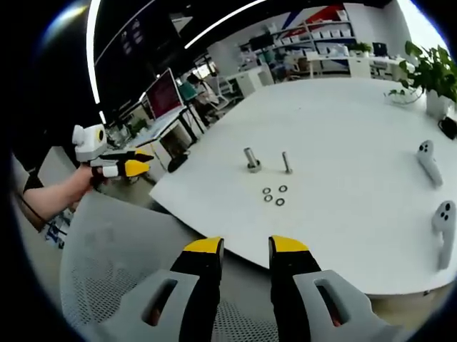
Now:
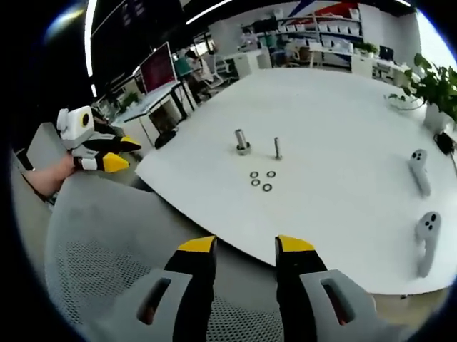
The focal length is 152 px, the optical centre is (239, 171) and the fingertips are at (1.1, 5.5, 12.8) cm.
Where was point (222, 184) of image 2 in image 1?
[236, 202]
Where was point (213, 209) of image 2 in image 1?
[228, 227]
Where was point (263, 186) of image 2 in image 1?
[276, 201]
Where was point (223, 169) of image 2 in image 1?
[235, 188]
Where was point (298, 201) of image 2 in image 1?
[310, 212]
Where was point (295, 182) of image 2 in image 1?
[307, 194]
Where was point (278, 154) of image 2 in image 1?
[287, 168]
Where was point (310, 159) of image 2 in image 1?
[319, 169]
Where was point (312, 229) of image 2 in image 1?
[326, 238]
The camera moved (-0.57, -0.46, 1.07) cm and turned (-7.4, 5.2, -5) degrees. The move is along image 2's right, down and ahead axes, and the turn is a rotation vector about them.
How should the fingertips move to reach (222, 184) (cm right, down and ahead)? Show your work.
Match in image 1: (236, 202)
Lens distortion: small
Without the rotation = (236, 202) rotated by (7.4, -5.2, 5) degrees = (220, 181)
Shift in y = 181 - 184 = -3 px, too small to triangulate
Estimated depth ≈ 34.3 cm
Right of the camera ≈ -4.0 cm
Down from the camera ≈ 3.0 cm
From the fingertips = (right, down, depth) - fingertips = (-4.0, 3.0, 34.3) - (1.1, 5.5, 12.8) = (-5.1, -2.5, 21.5) cm
Would the fingertips close on that exact spot? no
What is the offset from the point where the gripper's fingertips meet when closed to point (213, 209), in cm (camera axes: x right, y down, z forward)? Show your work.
Match in image 1: (228, 227)
Lens distortion: small
Without the rotation = (228, 227) rotated by (7.4, -5.2, 5) degrees = (211, 204)
Shift in y = 204 - 209 = -5 px, too small to triangulate
Estimated depth ≈ 30.3 cm
Right of the camera ≈ -5.5 cm
Down from the camera ≈ 8.0 cm
From the fingertips = (right, down, depth) - fingertips = (-5.5, 8.0, 30.3) - (1.1, 5.5, 12.8) = (-6.6, 2.5, 17.5) cm
Would the fingertips close on that exact spot? no
